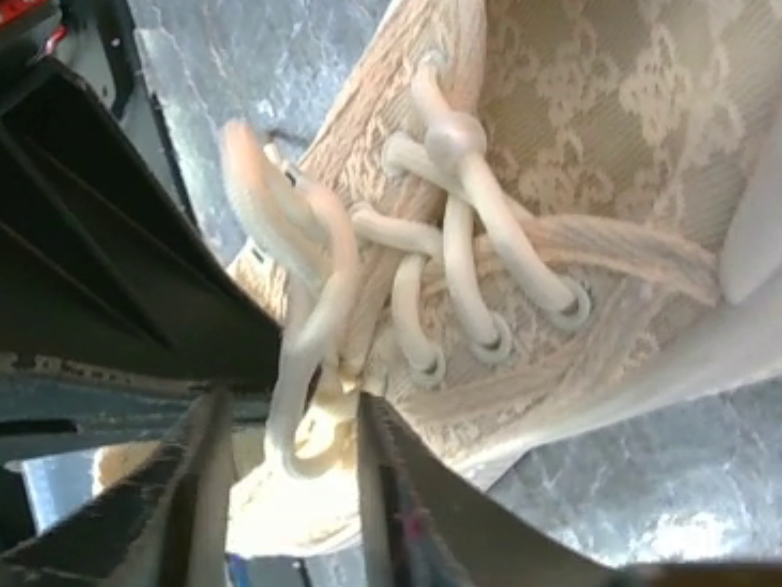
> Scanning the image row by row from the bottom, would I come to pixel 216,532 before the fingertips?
yes
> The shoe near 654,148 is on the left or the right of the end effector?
right
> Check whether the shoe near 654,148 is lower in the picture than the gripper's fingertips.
no
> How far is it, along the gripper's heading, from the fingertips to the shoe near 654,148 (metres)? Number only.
0.020
